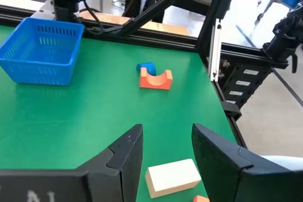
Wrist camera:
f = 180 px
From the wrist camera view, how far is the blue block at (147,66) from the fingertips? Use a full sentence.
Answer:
From the fingertips, the distance to the blue block at (147,66) comes to 27.9 cm.
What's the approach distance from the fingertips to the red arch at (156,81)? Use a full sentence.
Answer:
The remaining forward travel before the fingers are even with the red arch at (156,81) is 25.6 cm.
